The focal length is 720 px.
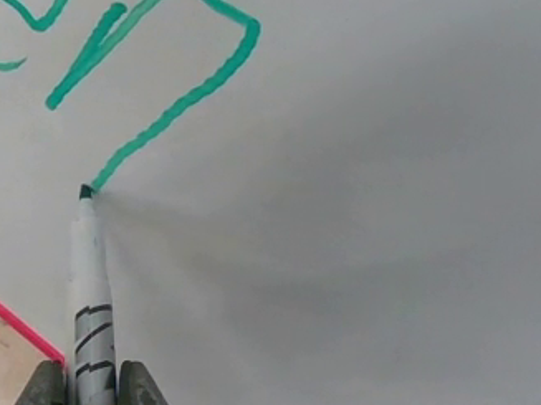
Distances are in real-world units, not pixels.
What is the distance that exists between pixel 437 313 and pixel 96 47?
96 mm

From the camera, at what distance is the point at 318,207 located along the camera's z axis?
16.4 cm

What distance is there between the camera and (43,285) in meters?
0.215

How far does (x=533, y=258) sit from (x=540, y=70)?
0.040 meters

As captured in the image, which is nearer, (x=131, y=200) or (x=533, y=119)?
(x=533, y=119)

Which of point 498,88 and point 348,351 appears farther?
point 348,351

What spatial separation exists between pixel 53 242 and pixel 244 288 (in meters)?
0.058

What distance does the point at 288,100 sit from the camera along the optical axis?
150 mm

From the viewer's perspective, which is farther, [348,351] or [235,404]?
[235,404]

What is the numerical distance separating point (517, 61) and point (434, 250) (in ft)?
0.144

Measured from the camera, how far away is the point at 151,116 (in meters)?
0.163

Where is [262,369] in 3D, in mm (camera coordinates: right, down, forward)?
(-3, 48, 205)

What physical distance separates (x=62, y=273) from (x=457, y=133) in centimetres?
12.0

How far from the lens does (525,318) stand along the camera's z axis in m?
0.162

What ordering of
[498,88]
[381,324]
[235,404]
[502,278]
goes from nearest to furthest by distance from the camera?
[498,88] → [502,278] → [381,324] → [235,404]

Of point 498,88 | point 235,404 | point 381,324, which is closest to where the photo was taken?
point 498,88

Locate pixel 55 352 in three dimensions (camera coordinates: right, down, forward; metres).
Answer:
(-0.075, 0.052, 0.238)

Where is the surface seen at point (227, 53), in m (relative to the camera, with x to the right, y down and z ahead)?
(-0.009, -0.030, 0.148)

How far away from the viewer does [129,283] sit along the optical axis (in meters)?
0.201

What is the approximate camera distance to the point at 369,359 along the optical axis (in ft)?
0.610

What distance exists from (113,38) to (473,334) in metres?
0.103

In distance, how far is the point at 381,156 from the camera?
0.497ft

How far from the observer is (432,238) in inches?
6.24
